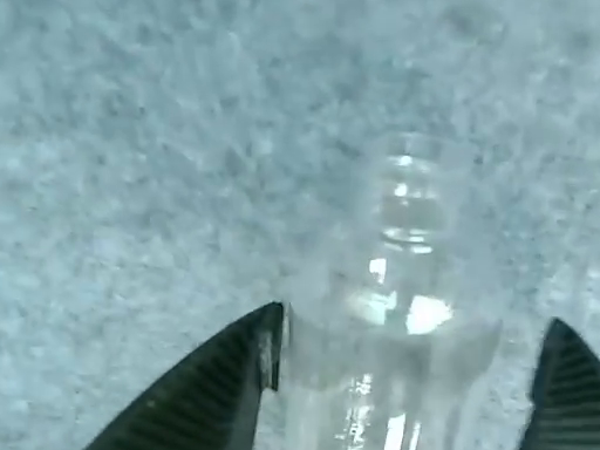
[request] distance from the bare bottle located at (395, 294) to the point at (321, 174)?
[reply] Approximately 1.2 inches.
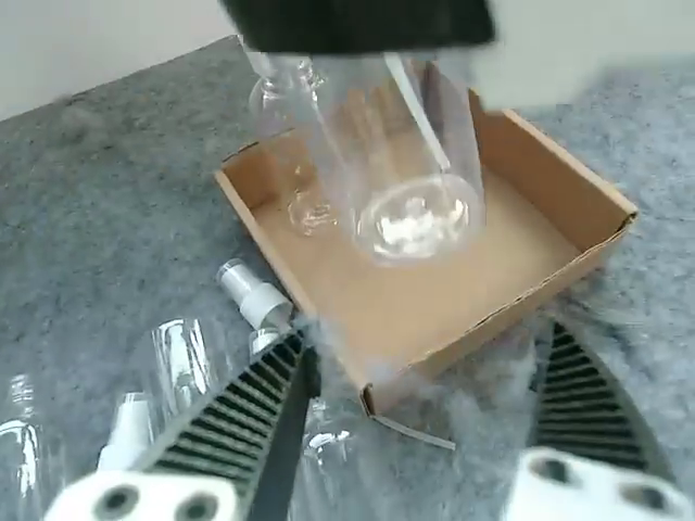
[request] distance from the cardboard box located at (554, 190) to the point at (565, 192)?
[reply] Approximately 0.3 inches.
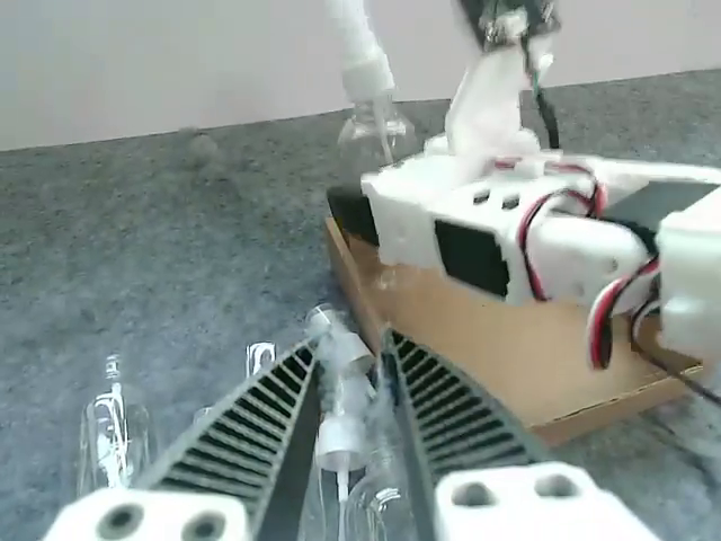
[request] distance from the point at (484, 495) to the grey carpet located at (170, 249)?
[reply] Approximately 11.6 inches.
